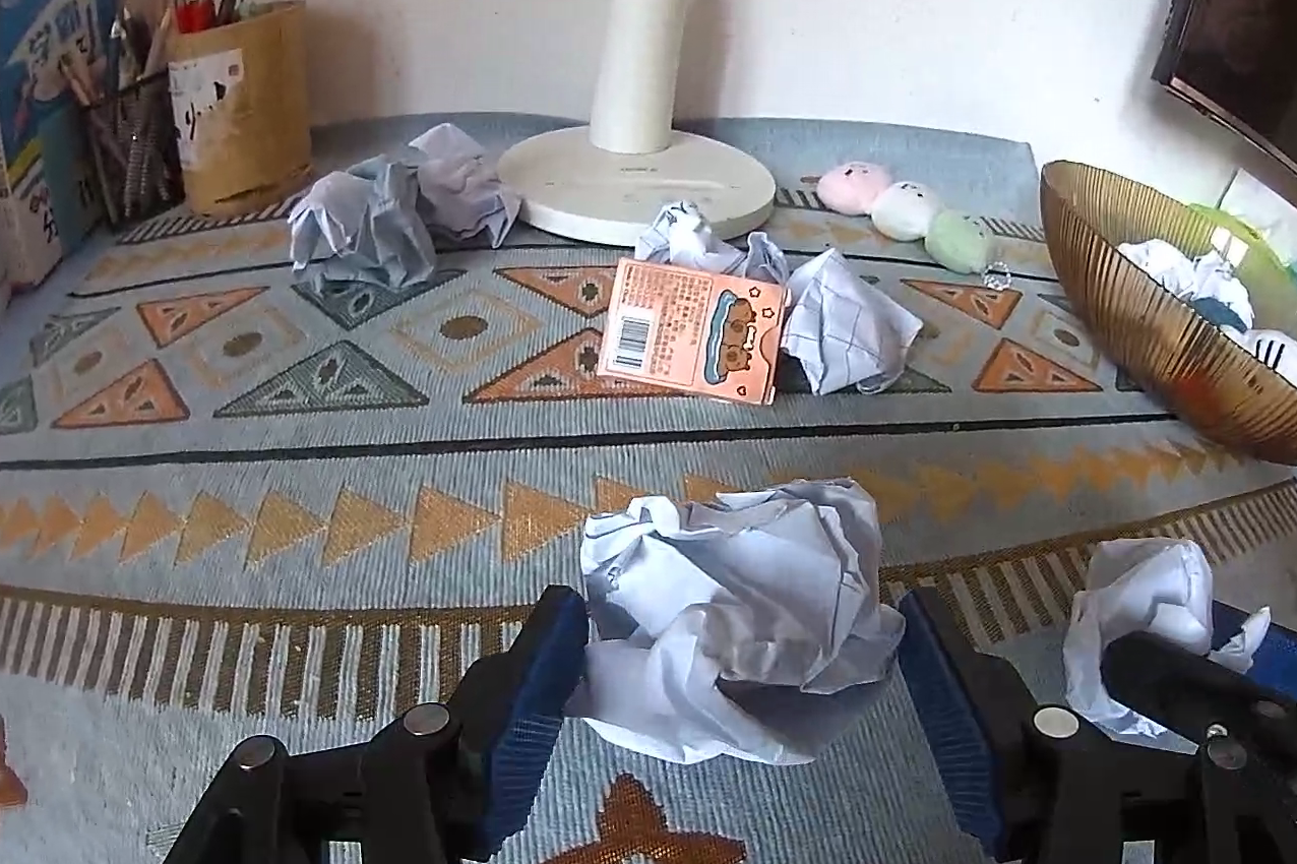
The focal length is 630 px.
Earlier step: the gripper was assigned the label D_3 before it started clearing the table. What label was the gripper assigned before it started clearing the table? The gripper was assigned the label D_3.
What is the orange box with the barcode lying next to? Crumpled pieces of paper
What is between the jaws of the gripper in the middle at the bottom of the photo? A crumpled ball of white paper is between the jaws.
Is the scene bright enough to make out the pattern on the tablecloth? Yes, the light is good enough to see the tablecloth's pattern clearly.
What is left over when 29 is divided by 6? A remainder of 5
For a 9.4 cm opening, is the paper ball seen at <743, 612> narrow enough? Yes
